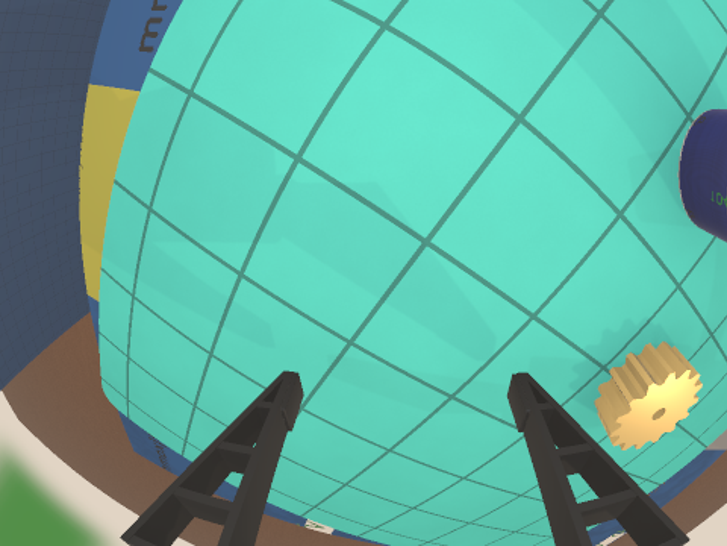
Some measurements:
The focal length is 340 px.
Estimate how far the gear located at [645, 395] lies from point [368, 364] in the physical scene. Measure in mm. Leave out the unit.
126
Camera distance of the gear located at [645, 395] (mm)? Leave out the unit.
103
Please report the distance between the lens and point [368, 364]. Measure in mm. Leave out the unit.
142
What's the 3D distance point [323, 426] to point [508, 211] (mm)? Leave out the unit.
138
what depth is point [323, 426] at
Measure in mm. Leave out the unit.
165
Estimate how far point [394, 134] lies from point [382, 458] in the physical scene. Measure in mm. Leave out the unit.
165
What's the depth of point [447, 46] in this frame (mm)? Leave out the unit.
87
